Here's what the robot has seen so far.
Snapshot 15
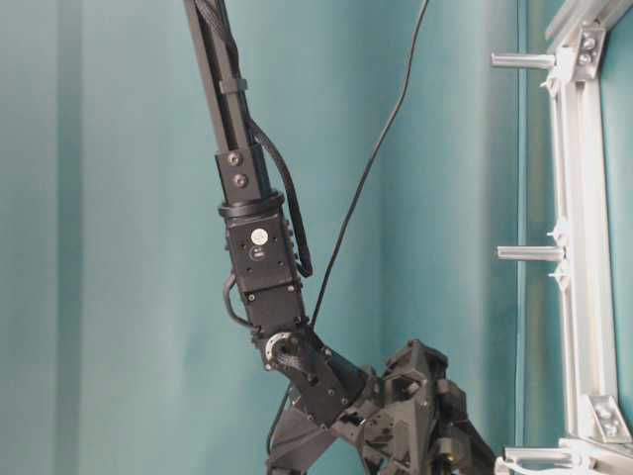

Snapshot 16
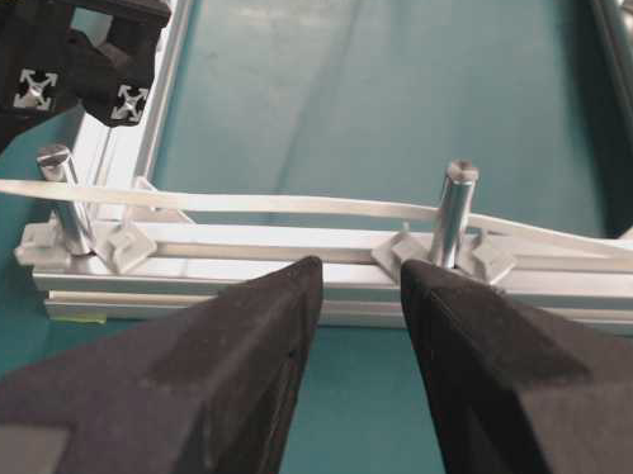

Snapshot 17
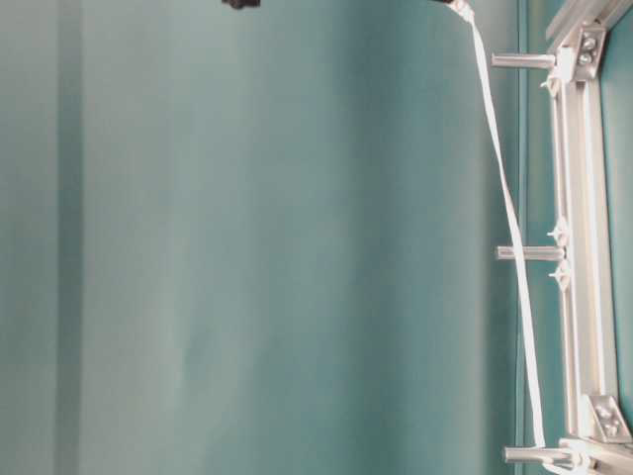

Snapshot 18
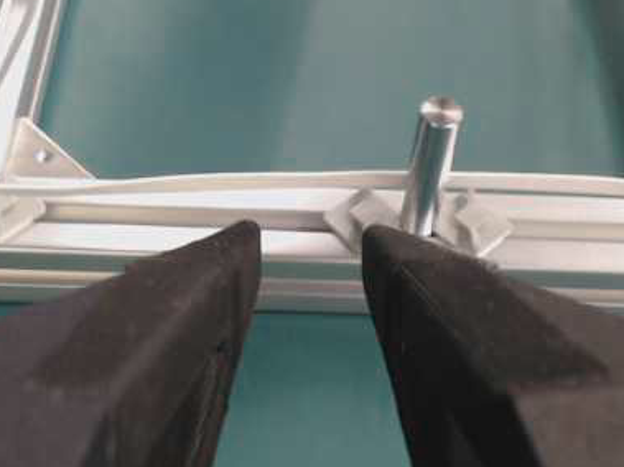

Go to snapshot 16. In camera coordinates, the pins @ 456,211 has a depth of 30.5 centimeters.
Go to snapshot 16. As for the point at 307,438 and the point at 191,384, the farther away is the point at 307,438.
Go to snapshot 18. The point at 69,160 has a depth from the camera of 35.1 centimeters.
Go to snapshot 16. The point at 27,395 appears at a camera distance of 7.5 centimeters.
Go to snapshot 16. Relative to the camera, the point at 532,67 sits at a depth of 46.0 centimeters.
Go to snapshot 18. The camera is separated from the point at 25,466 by 7.0 centimeters.
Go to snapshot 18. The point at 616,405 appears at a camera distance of 7.5 centimeters.
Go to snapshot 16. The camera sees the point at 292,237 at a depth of 34.4 centimeters.
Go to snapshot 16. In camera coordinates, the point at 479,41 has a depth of 47.4 centimeters.
